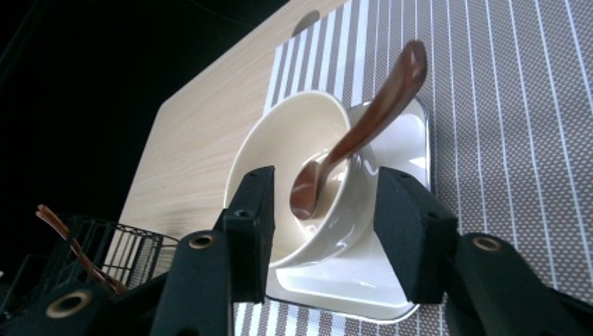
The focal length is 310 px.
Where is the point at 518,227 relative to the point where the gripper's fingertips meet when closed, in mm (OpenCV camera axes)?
(104, 24, 41)

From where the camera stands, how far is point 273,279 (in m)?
0.26

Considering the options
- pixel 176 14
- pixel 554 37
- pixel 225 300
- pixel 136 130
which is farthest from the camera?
pixel 176 14

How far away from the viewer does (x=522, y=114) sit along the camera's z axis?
17.1cm

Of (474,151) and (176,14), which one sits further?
(176,14)

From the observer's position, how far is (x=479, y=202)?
0.562ft

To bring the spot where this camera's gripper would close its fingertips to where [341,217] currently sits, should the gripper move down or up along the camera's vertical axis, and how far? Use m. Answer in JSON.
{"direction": "down", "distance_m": 0.020}

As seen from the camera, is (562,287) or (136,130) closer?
(562,287)

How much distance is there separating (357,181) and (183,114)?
546 millimetres

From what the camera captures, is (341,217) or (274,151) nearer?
(341,217)

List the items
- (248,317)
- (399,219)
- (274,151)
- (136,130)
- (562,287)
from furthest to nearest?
1. (136,130)
2. (248,317)
3. (274,151)
4. (562,287)
5. (399,219)

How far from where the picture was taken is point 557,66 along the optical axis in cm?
16.7

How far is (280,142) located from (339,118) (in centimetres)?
6.5

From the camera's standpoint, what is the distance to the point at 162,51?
1413mm

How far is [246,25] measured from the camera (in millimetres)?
1625

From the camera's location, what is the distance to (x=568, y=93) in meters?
0.16

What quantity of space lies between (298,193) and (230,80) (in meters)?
0.34

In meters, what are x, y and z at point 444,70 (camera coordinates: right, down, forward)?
(0.107, -0.070, 0.219)

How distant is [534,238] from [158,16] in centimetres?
164.4

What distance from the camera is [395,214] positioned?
8.8cm

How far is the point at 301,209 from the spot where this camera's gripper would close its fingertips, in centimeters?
12.8

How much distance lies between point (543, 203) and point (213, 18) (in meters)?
1.72

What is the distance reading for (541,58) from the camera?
175 millimetres

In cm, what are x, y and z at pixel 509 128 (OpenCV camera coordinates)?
(12.3, -2.3, 17.3)

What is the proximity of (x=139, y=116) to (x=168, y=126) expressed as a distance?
0.76 m

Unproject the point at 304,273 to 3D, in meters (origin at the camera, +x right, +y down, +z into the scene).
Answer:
(0.006, 0.084, 0.241)

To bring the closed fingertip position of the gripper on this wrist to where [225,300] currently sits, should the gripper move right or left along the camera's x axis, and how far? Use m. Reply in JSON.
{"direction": "left", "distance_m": 0.021}
